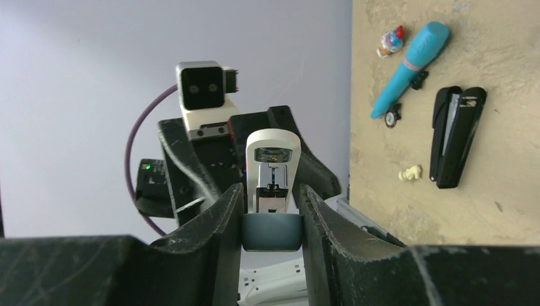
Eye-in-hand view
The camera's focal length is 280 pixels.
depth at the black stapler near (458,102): 38 cm
